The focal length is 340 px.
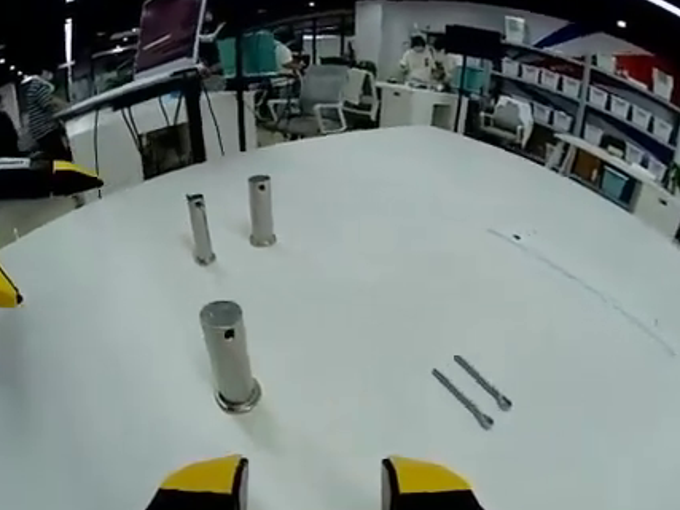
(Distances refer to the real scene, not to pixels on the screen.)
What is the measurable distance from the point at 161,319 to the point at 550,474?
0.282 meters

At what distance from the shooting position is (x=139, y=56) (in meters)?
0.644

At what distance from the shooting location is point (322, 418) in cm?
16.7

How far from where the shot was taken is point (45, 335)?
19.0 centimetres

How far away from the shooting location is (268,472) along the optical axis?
0.136 meters

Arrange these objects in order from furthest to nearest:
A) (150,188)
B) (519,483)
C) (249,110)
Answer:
1. (249,110)
2. (150,188)
3. (519,483)

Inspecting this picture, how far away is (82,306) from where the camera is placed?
0.224 m

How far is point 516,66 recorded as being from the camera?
13.333 feet

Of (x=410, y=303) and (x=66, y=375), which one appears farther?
(x=410, y=303)

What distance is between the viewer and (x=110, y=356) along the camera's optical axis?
0.185 m

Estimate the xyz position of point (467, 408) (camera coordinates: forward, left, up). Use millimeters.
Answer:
(177, -79, -88)

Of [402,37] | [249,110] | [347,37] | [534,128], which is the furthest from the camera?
[347,37]

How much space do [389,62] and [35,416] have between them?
6284mm

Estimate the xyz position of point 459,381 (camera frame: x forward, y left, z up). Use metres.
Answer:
(0.195, -0.078, -0.077)

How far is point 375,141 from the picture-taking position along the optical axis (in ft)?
2.390

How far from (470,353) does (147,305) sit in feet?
0.806

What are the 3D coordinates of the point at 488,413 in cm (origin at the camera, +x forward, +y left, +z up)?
(17.5, -9.3, -9.1)

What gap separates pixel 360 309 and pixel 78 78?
4.705 metres

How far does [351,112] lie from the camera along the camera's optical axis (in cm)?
347.2

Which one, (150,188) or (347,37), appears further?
(347,37)

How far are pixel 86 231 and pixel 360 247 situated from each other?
33.6cm

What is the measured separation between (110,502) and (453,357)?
8.84 inches

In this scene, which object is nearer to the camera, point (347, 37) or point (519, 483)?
point (519, 483)
